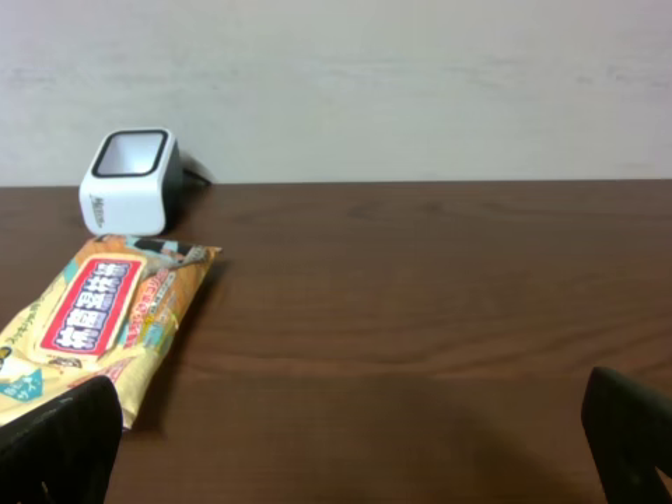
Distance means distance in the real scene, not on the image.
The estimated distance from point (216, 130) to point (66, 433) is 55.1cm.
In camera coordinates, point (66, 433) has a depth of 7.7cm.
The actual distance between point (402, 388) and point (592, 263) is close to 24.5cm.
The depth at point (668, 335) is 33.9cm.
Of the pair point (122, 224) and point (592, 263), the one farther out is point (122, 224).
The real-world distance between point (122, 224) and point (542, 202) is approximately 48.1cm.
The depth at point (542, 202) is 53.9cm.
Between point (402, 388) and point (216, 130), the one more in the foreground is point (402, 388).
